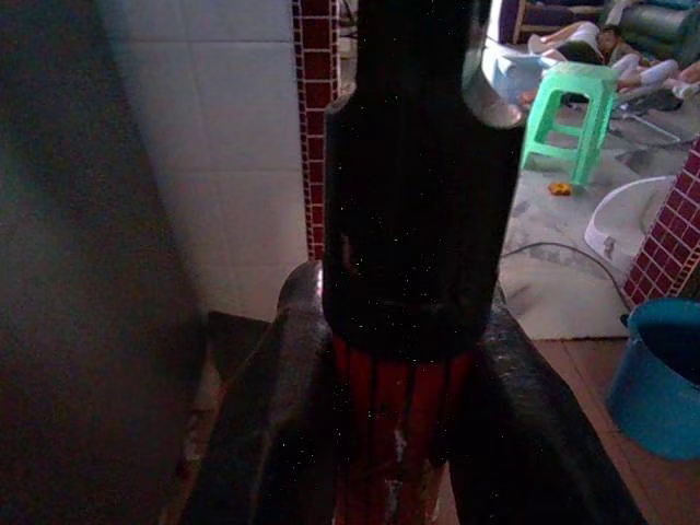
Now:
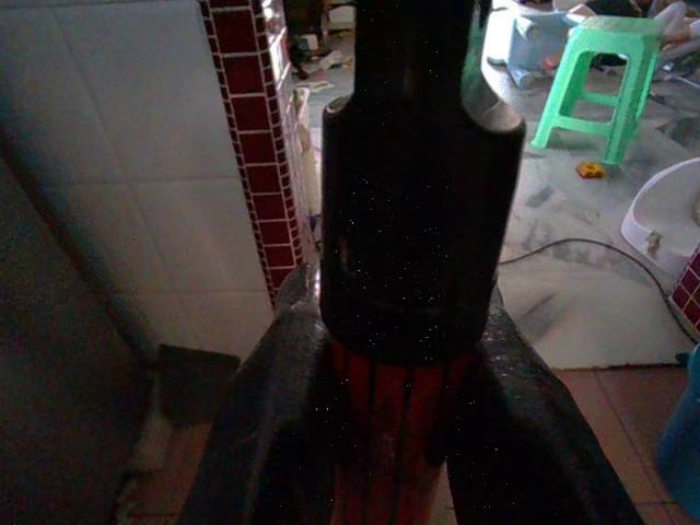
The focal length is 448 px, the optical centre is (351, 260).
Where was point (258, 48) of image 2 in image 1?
[331, 77]
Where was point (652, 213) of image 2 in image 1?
[608, 223]
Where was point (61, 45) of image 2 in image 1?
[188, 67]
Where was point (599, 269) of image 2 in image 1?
[566, 266]
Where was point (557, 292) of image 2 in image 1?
[532, 283]
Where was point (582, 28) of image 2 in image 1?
[553, 71]
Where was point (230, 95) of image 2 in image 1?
[306, 109]
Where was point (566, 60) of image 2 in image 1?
[540, 96]
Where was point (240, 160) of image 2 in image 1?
[304, 156]
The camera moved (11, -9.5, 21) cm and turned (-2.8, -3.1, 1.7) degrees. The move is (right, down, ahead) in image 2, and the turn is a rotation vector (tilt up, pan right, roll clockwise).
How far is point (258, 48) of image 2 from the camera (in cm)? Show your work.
In image 1: (331, 77)
Lens distortion: small
With the camera's turn undone = (331, 77) rotated by (2.8, 3.1, -1.7) degrees = (349, 52)
Parallax in x = 349 - 258 = 91 px
Pixels from centre = 349 - 351 = -2 px
Depth = (focal length × move right - pixels from centre × move ahead) / parallax = (448 × 11 - (-2) × 21) / 91 = (4928 - (-42)) / 91 = 4970 / 91 = 54.6 cm
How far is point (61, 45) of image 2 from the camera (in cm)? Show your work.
In image 1: (188, 67)
Lens distortion: small
With the camera's turn undone = (188, 67) rotated by (2.8, 3.1, -1.7) degrees = (206, 49)
Parallax in x = 206 - 61 = 145 px
Pixels from centre = 206 - 351 = -145 px
Depth = (focal length × move right - pixels from centre × move ahead) / parallax = (448 × 11 - (-145) × 21) / 145 = (4928 - (-3045)) / 145 = 7973 / 145 = 55.0 cm
